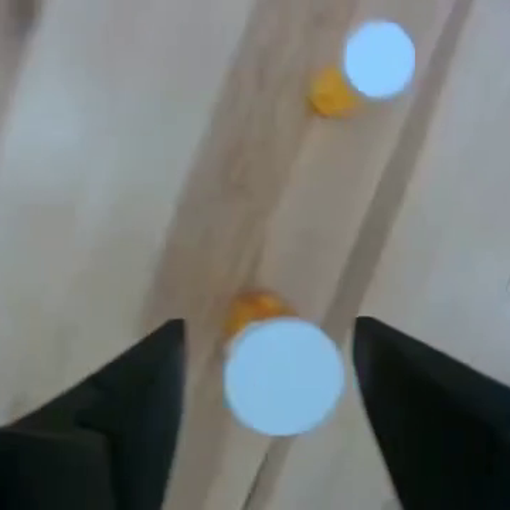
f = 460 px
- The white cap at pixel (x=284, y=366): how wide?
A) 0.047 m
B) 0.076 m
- A
